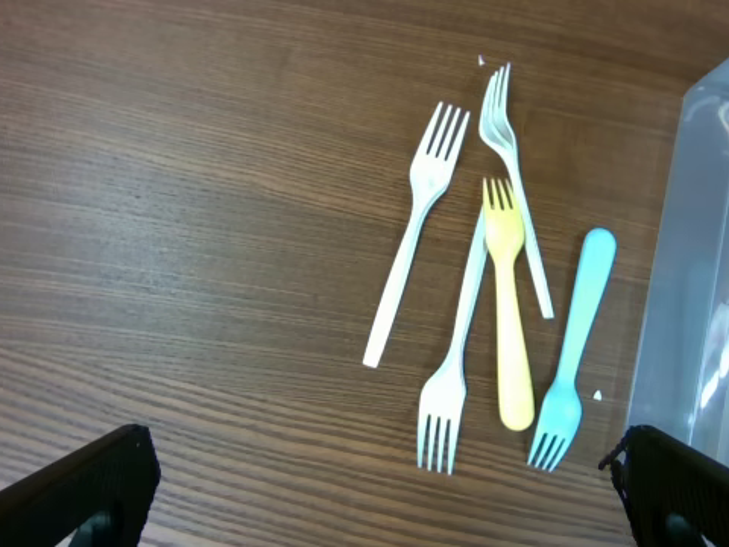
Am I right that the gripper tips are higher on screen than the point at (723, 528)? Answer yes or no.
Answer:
Yes
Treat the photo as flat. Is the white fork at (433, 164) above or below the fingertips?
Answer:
Above
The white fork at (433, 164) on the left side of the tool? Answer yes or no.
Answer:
No
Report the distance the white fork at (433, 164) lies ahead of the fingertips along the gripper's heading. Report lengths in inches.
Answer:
9.7
